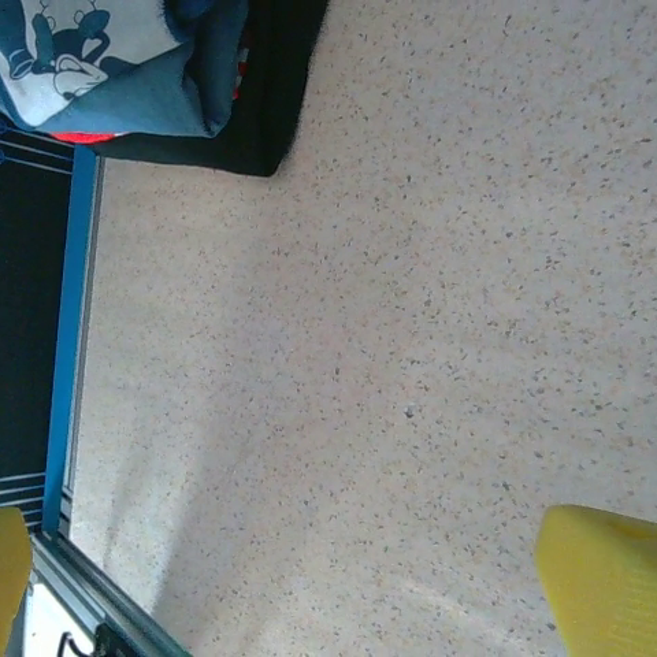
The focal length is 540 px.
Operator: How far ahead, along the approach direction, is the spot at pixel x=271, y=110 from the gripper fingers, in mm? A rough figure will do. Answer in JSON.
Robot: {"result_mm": 377}
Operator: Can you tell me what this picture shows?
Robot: A speckled, pale surface seen from above, with folded dark and blue fabric showing a cartoon print in the top left corner, a blue-edged black panel on the left, and yellow gripper fingers at the lower edges.
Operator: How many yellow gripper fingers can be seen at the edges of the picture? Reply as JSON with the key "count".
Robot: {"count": 2}
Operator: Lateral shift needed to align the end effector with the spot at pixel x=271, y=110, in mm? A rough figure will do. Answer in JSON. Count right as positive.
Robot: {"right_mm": -4}
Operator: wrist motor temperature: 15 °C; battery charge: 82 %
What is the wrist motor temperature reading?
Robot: The wrist motor temperature is 15 °C.
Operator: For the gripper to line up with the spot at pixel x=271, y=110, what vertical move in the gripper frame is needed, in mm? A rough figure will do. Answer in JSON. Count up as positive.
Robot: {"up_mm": 45}
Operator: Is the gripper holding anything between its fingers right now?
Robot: No, there is nothing between the gripper's fingers.
